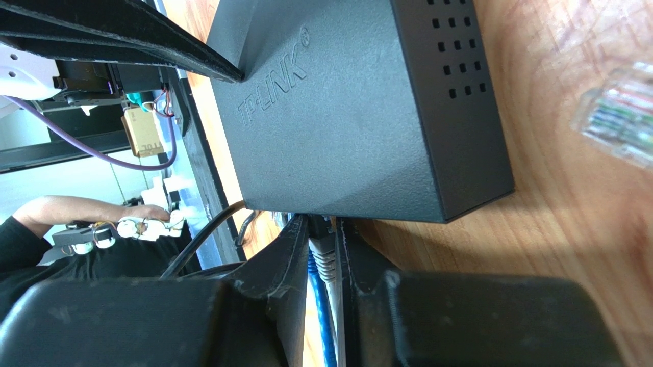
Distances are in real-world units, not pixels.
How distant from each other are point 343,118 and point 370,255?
4.0cm

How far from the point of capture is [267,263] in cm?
8.8

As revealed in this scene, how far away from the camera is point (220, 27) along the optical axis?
0.160m

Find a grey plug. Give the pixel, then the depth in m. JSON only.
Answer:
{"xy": [324, 256], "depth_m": 0.137}

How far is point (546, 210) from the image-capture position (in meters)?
0.072

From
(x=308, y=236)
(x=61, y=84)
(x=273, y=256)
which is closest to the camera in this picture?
(x=273, y=256)

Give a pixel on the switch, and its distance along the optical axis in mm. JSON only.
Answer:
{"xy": [333, 136], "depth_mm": 97}

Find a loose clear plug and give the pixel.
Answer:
[617, 115]

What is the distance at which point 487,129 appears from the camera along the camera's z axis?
0.074 meters

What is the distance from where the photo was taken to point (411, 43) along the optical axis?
68 mm

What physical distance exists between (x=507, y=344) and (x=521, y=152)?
0.057m

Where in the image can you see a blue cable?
[321,306]

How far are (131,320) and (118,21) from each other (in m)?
0.097

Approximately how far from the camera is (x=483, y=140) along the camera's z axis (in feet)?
0.241

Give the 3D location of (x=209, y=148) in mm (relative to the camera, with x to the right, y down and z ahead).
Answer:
(-141, -43, 414)

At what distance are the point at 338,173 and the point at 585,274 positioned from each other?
6.4 cm

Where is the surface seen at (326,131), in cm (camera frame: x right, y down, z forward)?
(0.1, -1.5, 10.0)

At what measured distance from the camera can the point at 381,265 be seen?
8.6 cm

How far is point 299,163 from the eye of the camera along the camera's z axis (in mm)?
122

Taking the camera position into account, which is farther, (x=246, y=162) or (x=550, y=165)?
(x=246, y=162)

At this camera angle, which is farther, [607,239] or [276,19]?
[276,19]
